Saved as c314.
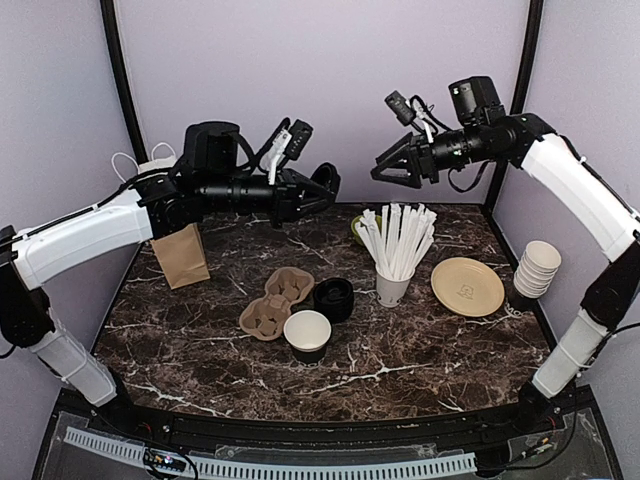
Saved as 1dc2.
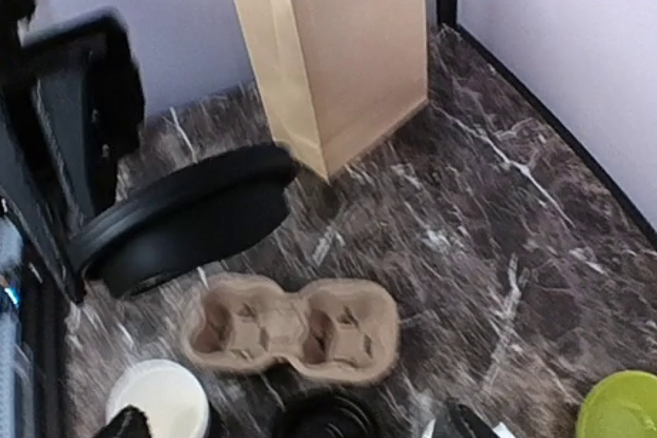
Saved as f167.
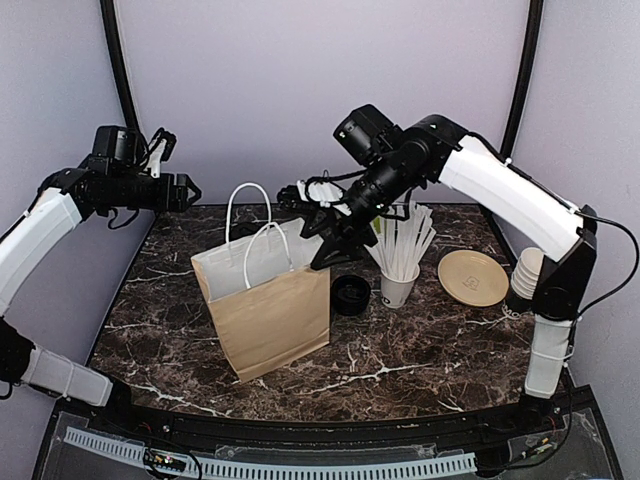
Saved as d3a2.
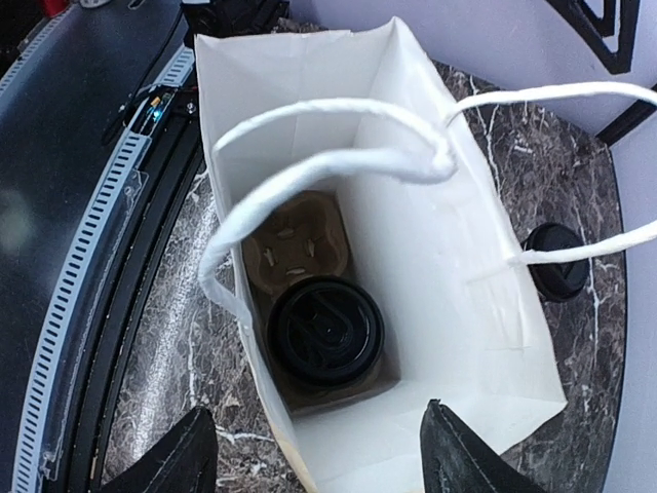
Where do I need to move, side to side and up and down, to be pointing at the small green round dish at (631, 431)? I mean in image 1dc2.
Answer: 0.318m to the right; 0.268m down
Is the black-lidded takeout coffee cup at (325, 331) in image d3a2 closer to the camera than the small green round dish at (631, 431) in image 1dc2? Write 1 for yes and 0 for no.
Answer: 1
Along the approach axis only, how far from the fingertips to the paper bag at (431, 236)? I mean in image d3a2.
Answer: About 0.128m
